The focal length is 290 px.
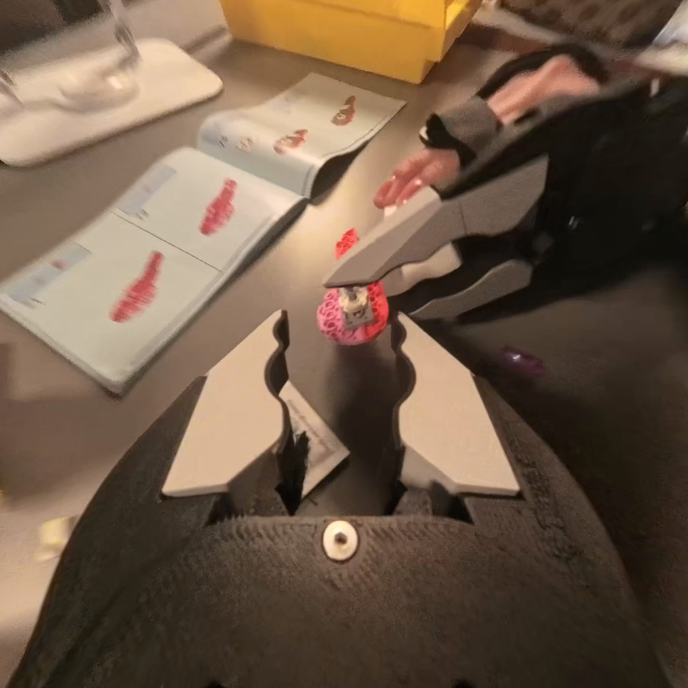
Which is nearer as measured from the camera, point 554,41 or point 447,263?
point 447,263

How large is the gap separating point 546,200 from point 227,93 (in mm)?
359

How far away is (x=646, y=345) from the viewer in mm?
185

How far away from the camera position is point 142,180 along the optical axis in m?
0.240

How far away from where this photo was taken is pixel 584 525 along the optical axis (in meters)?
0.056

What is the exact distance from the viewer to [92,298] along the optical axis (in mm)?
196

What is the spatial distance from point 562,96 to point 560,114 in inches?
0.39

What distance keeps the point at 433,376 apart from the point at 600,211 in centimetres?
11.2

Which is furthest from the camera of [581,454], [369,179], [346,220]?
[369,179]

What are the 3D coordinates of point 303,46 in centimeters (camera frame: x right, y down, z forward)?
(-4.9, -36.3, 35.2)

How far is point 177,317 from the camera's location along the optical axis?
0.624 feet

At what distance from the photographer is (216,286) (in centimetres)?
20.0

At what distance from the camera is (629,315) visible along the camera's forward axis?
0.196 metres

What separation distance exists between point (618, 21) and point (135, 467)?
64.0 cm

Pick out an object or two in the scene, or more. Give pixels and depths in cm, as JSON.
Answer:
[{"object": "grey table", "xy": [111, 428], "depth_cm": 16.1}, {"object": "open booklet", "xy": [149, 261], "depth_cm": 20.9}]

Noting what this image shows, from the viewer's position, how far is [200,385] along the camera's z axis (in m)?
0.089

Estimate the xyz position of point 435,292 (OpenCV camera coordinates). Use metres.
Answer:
(0.049, -0.028, 0.155)

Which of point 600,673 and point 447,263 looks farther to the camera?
point 447,263
